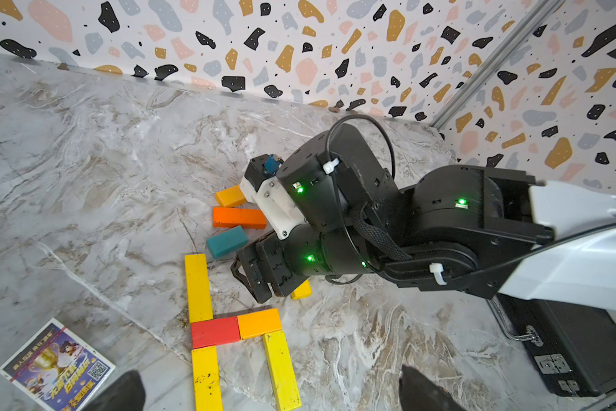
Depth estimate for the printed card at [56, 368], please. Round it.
Maybe 27 centimeters.
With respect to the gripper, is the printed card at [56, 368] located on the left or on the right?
That's left.
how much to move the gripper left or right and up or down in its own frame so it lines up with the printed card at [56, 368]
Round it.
You'd move 22 centimeters to the left and 15 centimeters down.
